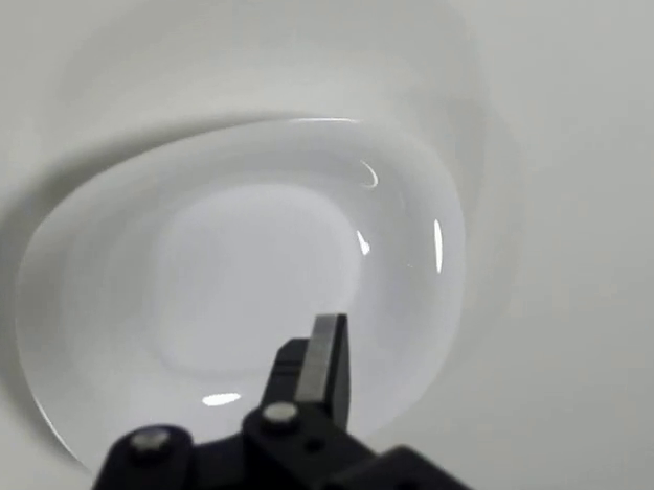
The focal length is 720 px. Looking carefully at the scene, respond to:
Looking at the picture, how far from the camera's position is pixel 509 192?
0.396 meters

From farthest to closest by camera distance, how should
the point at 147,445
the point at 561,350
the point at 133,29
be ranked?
the point at 561,350 → the point at 133,29 → the point at 147,445

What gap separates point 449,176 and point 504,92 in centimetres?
5.5

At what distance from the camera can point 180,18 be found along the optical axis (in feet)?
0.962

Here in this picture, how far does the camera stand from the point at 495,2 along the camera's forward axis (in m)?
0.331

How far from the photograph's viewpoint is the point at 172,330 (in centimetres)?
36.8

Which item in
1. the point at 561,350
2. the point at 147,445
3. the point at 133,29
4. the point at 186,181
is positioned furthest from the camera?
the point at 561,350

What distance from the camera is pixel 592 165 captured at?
406 mm

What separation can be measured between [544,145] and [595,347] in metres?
0.191

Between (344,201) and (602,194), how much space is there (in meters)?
0.170

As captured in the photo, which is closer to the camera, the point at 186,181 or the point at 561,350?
the point at 186,181

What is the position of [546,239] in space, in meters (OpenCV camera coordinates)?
(0.134, -0.003, 0.427)

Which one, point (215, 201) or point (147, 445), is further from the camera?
point (215, 201)

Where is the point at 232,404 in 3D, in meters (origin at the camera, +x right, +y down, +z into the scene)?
(-0.052, 0.090, 0.407)

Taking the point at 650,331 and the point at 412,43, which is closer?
the point at 412,43

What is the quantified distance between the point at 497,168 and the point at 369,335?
117mm

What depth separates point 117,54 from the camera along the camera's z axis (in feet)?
0.963

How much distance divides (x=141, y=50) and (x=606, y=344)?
380 mm

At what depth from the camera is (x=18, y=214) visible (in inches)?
12.49

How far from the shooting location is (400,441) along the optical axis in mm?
484

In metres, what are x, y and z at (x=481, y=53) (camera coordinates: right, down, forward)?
(0.076, -0.093, 0.344)

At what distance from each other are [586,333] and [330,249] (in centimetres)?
22.6

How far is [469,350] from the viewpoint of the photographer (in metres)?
0.458
